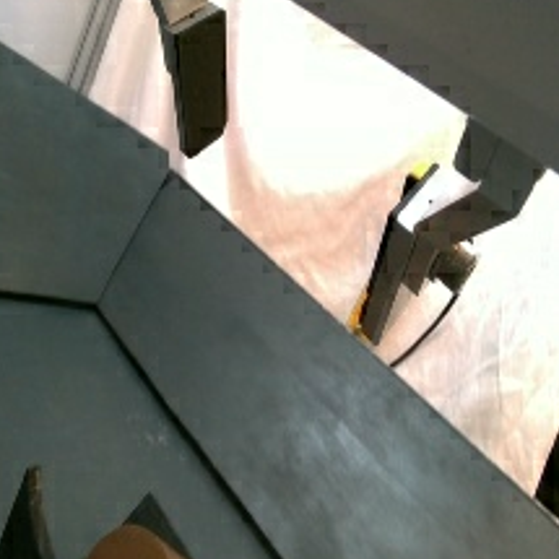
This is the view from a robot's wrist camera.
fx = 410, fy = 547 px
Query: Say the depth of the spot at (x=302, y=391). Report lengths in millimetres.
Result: approx. 443 mm
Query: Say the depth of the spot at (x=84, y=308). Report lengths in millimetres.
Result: approx. 486 mm
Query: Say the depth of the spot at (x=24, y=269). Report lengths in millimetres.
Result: approx. 417 mm
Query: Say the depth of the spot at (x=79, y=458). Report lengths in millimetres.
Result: approx. 307 mm
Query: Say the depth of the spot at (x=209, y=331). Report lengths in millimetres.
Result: approx. 478 mm
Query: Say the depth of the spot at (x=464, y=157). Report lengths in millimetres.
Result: approx. 91 mm
